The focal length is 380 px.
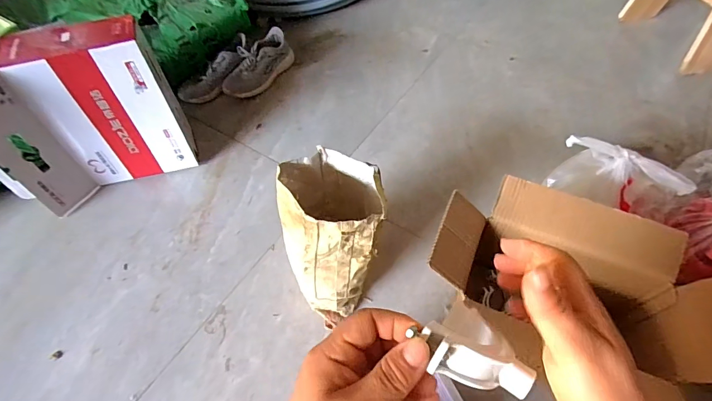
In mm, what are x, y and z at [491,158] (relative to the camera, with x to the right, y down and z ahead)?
(377, -115, 1062)

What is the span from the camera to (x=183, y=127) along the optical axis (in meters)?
1.004

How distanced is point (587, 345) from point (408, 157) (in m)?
0.869

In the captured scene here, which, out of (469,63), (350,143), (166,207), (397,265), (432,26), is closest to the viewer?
(397,265)

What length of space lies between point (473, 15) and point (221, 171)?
50.25 inches

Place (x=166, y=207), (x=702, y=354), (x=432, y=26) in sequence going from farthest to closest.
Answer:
(x=432, y=26) → (x=166, y=207) → (x=702, y=354)

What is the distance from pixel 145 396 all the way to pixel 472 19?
66.60 inches

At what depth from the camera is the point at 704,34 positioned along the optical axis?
1.171 metres

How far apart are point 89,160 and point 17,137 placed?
146 mm

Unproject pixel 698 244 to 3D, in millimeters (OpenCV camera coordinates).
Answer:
(657, 84, 734)

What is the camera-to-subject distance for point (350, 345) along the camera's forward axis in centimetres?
22.9

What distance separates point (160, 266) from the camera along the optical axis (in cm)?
88.8

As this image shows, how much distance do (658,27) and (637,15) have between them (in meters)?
0.094

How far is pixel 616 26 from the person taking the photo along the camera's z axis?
144.1 centimetres

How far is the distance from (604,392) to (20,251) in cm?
117.7

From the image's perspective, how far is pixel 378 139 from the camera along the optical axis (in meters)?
1.130

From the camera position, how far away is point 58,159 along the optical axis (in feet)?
3.155

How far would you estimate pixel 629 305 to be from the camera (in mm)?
713

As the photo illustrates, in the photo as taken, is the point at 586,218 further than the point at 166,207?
No

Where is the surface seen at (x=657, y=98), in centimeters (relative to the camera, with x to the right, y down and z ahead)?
(98.3, -33.4, 125.1)

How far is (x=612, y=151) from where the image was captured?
2.632ft

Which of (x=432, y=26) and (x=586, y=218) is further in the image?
(x=432, y=26)

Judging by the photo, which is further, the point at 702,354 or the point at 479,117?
the point at 479,117
